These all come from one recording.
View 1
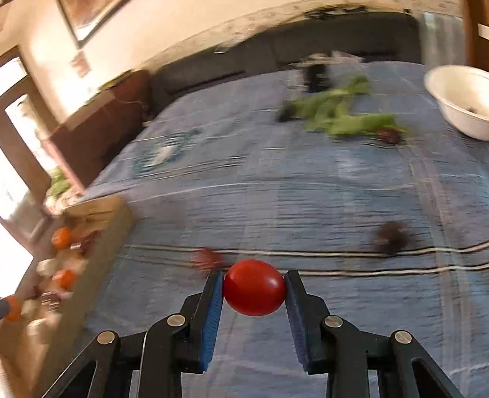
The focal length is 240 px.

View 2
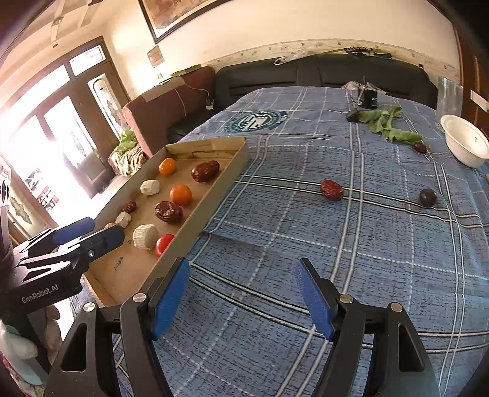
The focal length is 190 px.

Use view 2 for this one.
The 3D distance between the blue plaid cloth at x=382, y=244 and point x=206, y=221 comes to 20.2cm.
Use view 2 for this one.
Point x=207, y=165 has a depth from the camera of 28.0cm.
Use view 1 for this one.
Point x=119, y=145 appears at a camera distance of 145.7cm.
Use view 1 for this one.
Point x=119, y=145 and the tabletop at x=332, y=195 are 162.5cm apart.
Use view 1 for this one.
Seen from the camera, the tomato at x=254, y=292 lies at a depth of 10.7cm.
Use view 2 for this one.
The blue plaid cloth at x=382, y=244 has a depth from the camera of 14.9cm.
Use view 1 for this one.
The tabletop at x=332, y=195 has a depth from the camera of 19.2cm.
